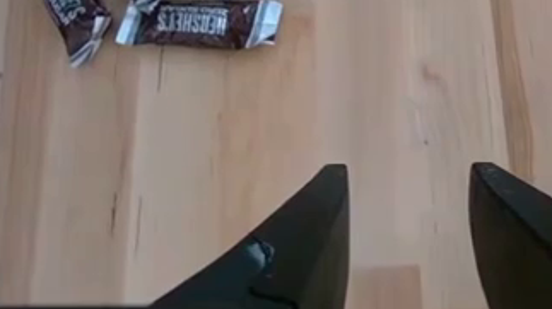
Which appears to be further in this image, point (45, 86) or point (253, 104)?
point (45, 86)

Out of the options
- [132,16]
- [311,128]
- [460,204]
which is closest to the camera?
[460,204]

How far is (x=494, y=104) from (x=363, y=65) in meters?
0.065

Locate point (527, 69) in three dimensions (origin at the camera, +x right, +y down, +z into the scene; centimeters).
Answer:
(11.9, -4.0, 24.6)

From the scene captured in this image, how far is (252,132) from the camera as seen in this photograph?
27.2 centimetres

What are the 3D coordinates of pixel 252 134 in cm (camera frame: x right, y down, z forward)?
(-1.0, -1.0, 27.2)

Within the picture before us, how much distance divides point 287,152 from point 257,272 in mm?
199

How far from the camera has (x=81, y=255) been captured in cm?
28.0

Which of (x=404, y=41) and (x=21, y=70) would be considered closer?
(x=404, y=41)

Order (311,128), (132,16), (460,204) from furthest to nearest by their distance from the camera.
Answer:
1. (132,16)
2. (311,128)
3. (460,204)

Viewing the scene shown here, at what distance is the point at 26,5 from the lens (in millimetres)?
313

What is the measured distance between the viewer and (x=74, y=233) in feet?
0.926

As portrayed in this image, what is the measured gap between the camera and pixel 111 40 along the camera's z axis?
0.297 metres

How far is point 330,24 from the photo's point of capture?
0.273 m

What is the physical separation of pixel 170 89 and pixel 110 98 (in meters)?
0.031

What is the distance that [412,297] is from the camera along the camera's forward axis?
0.241 metres

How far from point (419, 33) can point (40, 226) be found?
0.664 ft

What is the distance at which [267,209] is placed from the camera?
263 mm

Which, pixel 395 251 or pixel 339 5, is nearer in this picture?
pixel 395 251

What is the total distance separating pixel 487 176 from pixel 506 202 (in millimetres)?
13

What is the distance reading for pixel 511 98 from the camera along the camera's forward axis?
24.6 cm

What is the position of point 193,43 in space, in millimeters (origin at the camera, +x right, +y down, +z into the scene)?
(-39, -55, 278)

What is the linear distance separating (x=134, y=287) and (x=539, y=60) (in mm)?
214
